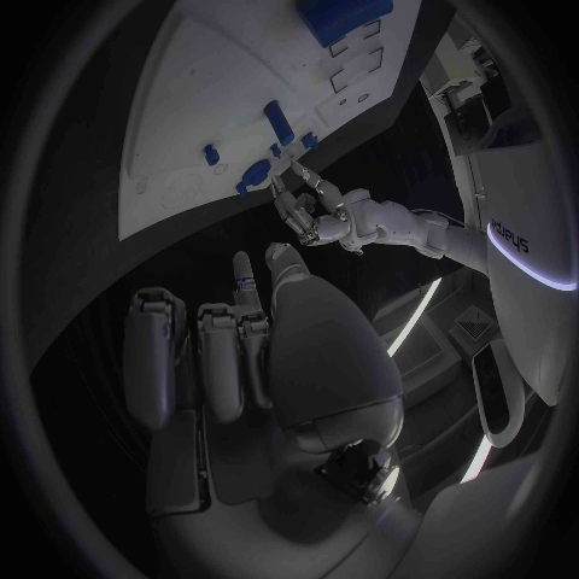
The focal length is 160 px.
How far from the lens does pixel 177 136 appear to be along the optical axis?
0.09 meters

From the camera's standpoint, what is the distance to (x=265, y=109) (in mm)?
122

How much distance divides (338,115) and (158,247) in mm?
402

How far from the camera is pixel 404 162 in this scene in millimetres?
882

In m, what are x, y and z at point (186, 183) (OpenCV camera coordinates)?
(-0.128, -0.109, 0.170)

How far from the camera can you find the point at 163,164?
0.329ft

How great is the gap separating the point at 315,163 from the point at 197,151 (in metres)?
0.49

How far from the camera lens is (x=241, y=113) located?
112 millimetres

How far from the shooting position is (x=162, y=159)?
95 millimetres

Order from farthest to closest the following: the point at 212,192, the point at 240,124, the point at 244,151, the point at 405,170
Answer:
the point at 405,170
the point at 212,192
the point at 244,151
the point at 240,124

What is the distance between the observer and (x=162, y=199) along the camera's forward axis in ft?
0.51

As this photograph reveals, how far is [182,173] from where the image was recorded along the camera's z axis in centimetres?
14.7

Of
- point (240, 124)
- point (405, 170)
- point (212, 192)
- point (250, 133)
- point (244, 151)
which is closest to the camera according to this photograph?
point (240, 124)

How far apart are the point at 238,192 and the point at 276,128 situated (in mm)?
193

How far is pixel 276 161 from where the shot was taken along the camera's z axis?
0.29 meters

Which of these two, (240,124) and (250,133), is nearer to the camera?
(240,124)

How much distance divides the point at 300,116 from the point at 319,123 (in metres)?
0.06

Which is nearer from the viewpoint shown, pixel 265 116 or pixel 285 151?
pixel 265 116

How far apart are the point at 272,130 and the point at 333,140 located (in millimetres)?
290

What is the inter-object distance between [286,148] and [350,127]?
0.701ft

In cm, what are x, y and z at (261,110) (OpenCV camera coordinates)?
(-2.4, -14.1, 12.2)

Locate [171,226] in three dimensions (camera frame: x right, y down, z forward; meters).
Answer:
(-0.203, -0.090, 0.241)

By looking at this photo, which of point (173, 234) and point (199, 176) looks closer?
point (199, 176)
